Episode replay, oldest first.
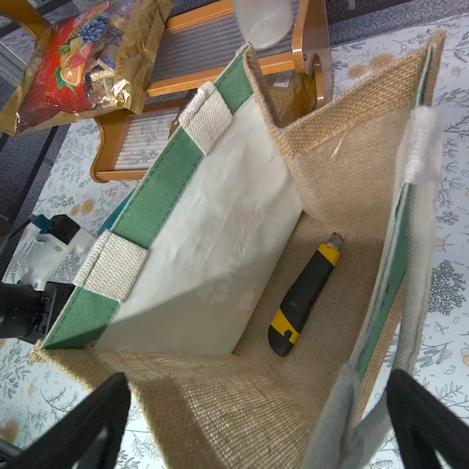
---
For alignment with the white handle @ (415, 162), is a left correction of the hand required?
no
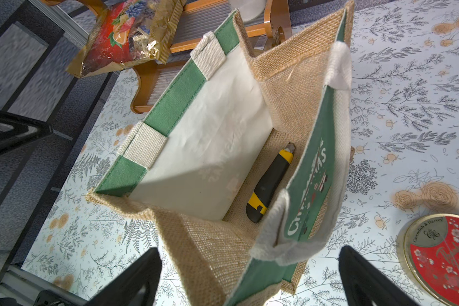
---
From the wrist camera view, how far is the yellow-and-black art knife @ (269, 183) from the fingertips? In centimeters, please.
26.4 cm
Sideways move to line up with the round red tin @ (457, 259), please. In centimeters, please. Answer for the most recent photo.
right 24.7 cm
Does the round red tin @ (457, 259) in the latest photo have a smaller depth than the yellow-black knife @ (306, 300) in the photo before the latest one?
yes
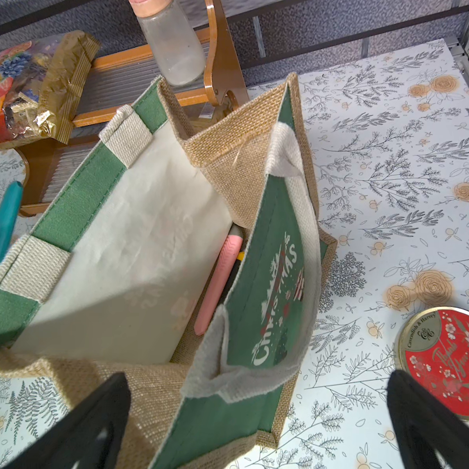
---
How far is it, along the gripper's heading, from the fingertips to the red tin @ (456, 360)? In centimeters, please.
12.2 cm
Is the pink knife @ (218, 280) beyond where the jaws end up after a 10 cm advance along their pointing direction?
yes
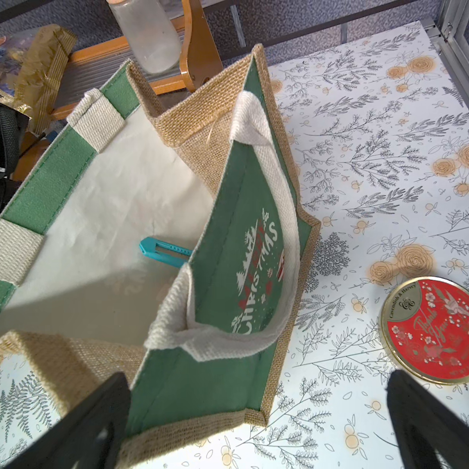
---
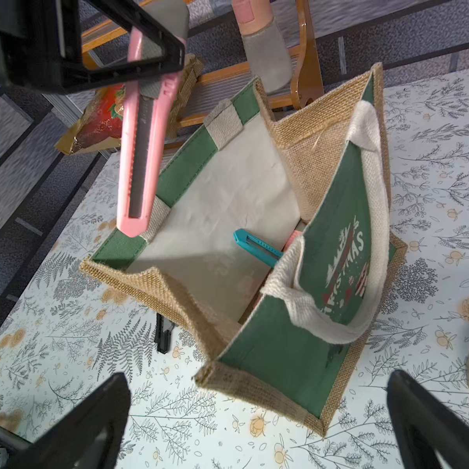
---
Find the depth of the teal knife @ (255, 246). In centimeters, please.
33.8 cm
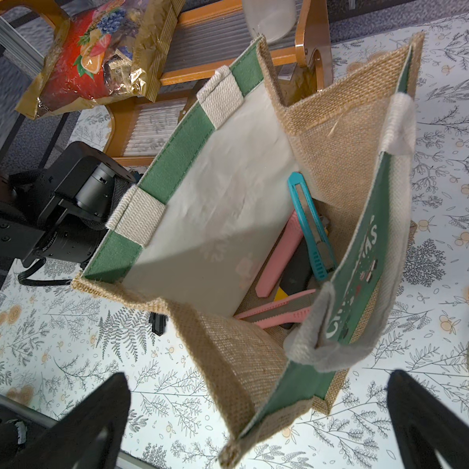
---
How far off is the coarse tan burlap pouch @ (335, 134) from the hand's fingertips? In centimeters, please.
20.0 cm
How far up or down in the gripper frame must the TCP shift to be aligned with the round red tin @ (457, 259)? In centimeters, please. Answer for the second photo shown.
down 11.3 cm
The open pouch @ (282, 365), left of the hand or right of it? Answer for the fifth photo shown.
right
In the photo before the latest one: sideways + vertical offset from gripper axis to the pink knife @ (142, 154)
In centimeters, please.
left 8.5 cm / up 5.2 cm
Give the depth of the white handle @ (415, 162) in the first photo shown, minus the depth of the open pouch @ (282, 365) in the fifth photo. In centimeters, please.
-7.2 cm
